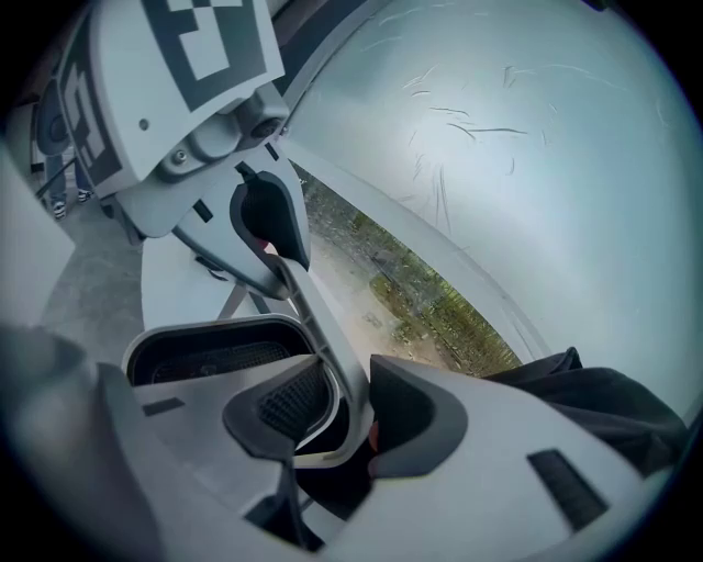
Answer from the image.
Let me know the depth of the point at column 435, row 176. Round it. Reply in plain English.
The camera is separated from the point at column 435, row 176 by 0.21m.
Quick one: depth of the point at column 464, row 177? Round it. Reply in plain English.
Looking through the camera, the point at column 464, row 177 is about 0.19m away.
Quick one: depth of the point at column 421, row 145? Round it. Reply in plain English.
From the viewpoint of this photo, the point at column 421, row 145 is 0.21m away.
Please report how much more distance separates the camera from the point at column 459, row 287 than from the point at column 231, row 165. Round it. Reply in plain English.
Relative to the point at column 231, row 165, the point at column 459, row 287 is further back by 0.15m.
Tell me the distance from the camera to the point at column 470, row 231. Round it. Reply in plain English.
From the viewpoint of this photo, the point at column 470, row 231 is 0.20m away.
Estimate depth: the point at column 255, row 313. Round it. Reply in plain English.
The depth of the point at column 255, row 313 is 0.42m.
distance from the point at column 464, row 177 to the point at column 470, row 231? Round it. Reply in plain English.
In the real scene, the point at column 464, row 177 and the point at column 470, row 231 are separated by 0.08m, point to point.
